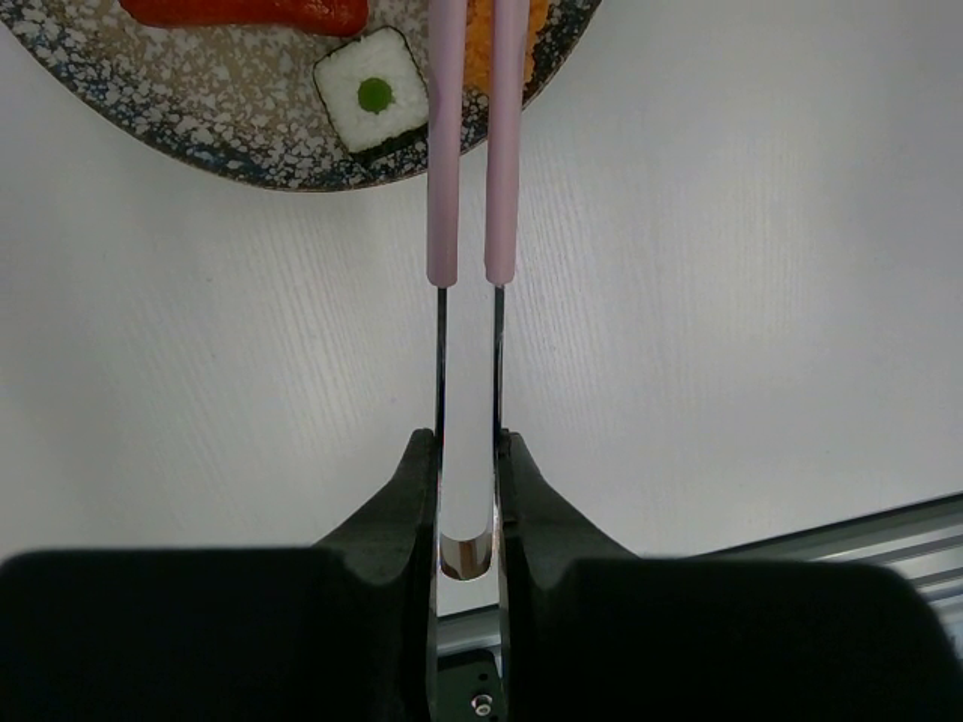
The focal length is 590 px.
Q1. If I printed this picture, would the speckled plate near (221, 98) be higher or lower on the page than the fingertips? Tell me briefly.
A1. The speckled plate near (221, 98) is higher in the picture.

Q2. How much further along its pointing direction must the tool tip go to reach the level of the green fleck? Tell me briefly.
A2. 155 millimeters from the fingertips.

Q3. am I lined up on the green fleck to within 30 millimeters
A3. No.

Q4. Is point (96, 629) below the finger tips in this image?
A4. Yes.

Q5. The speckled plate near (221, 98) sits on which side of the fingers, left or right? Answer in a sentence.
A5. For the speckled plate, it's left.

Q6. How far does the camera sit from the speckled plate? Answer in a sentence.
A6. I'd say 251 millimeters.

